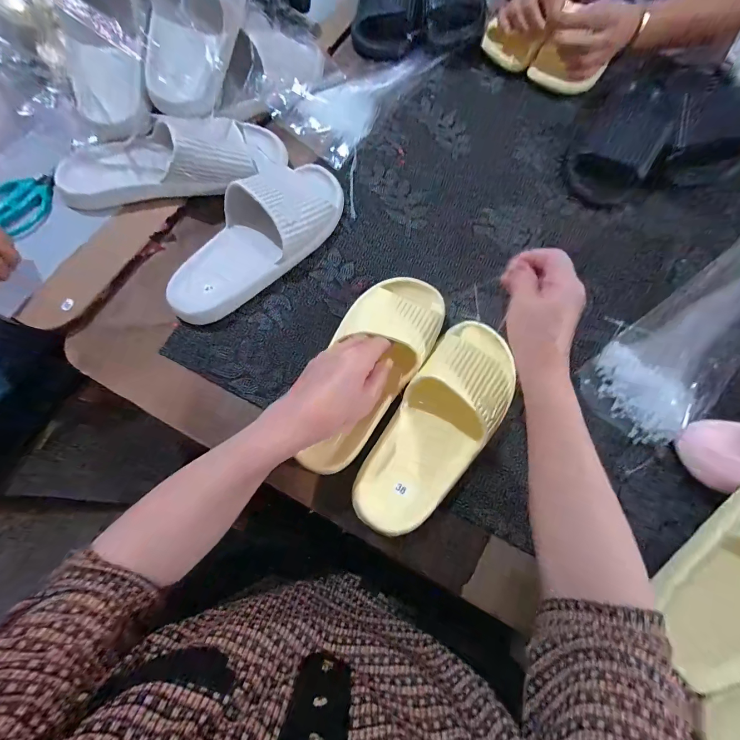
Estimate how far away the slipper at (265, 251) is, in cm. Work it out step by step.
Opposite edges: (165, 300), (332, 174)
Physical size parallel to the image plane ≈ 26.1 cm
Size in the image = √((332 − 165)² + (300 − 174)²) = 209 px
Focal length ≈ 350 px
Distance from the camera = focal length × physical size / size in the image = 350 × 26.1 / 209 = 43.7 cm
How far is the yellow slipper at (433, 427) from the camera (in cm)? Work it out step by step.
Opposite edges: (501, 335), (368, 526)
Physical size parallel to the image plane ≈ 24.1 cm
Size in the image = √((501 − 368)² + (526 − 335)²) = 233 px
Distance from the camera = focal length × physical size / size in the image = 350 × 24.1 / 233 = 36.2 cm
